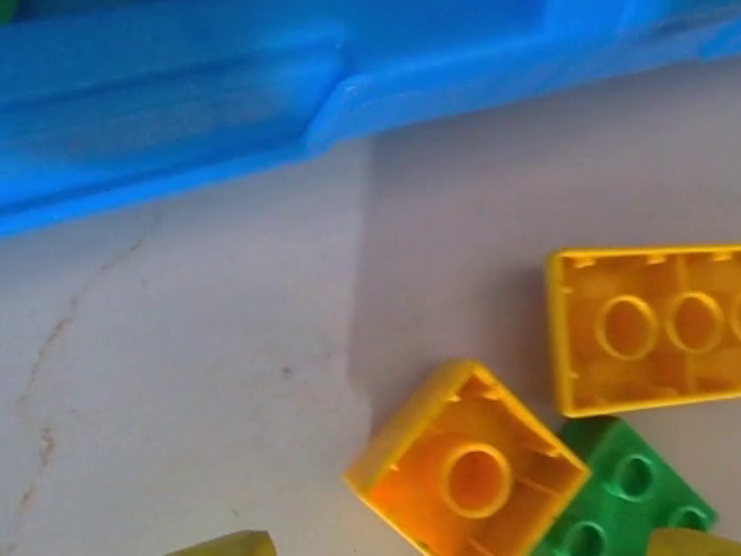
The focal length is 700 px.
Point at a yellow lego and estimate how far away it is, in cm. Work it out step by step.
Location: (467, 475)
Edges: (412, 543), (530, 413)
Size in the image = √((530 - 412)² + (543 - 413)²) = 176 px
Real size ≈ 3.1 cm
Distance = focal length × real size / size in the image = 700 × 3.1 / 176 = 12.3 cm
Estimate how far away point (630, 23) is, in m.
0.099
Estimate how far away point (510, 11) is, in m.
0.093
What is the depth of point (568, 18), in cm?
9.4
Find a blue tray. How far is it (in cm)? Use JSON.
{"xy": [128, 91], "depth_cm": 7.9}
